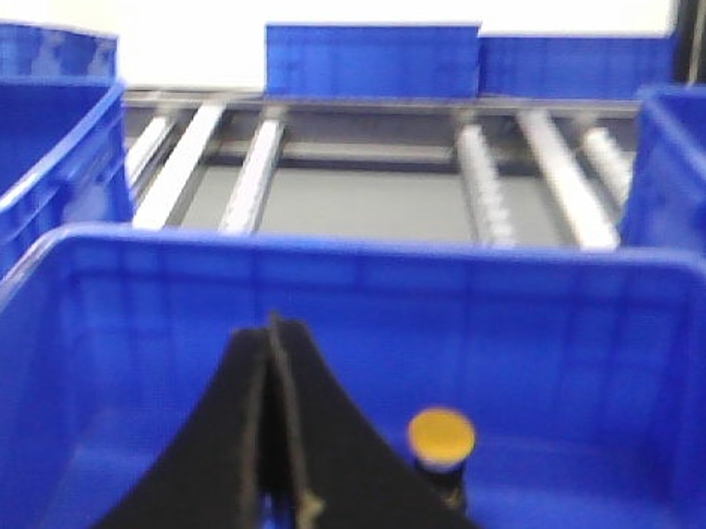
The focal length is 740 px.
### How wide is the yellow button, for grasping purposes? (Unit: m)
0.037m

